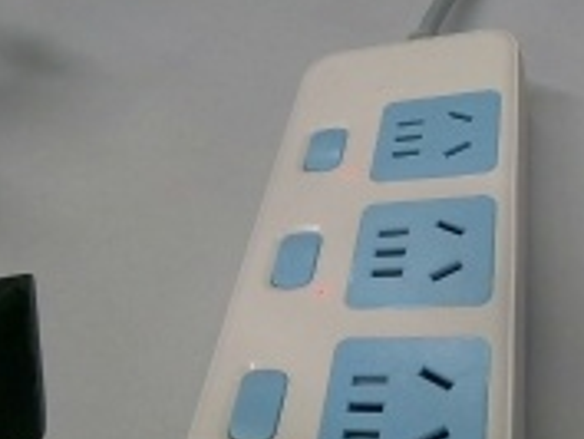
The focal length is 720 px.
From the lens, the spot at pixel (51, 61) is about 0.388 m away.
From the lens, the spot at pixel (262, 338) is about 0.171 m away.
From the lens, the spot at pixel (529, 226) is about 0.202 m away.
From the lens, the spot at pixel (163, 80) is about 0.332 m away.
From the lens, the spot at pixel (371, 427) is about 0.145 m away.
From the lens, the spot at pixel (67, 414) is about 0.214 m away.
